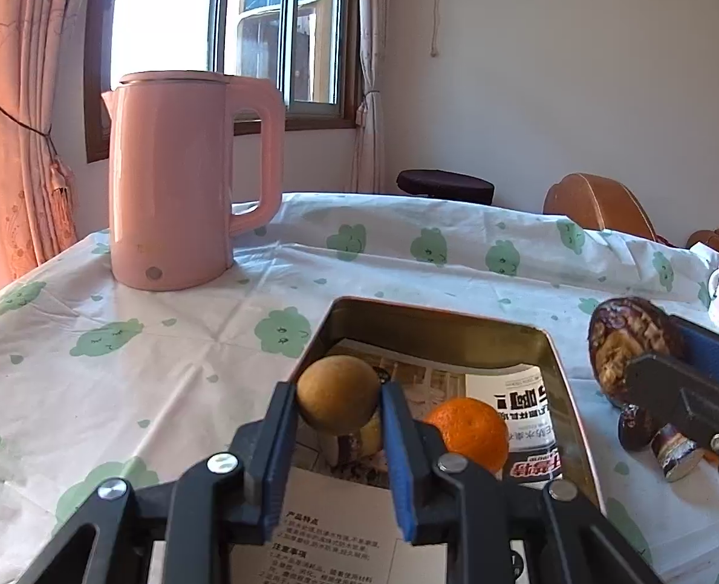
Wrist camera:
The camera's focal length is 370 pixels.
Check whether the distance from the camera to the pink kettle seen at (184, 183) is below 23 cm. (yes/no) no
What's the range from the camera to pixel (81, 524), in cm? 4.6 cm
Can you measure the stool seen at (444, 183) to the round brown fruit seen at (338, 393), in cm? 209.4 cm
What's the distance to the open metal tin seen at (549, 353) from the camera position, in cm? 21.2 cm
Distance of the stool seen at (444, 183) from the lens, in cm? 203.2 cm
Which is further into the scene, pixel (513, 398) or the round brown fruit seen at (338, 393)? pixel (513, 398)
Which would the camera see as farther away: pixel (196, 269) or pixel (424, 63)? pixel (424, 63)
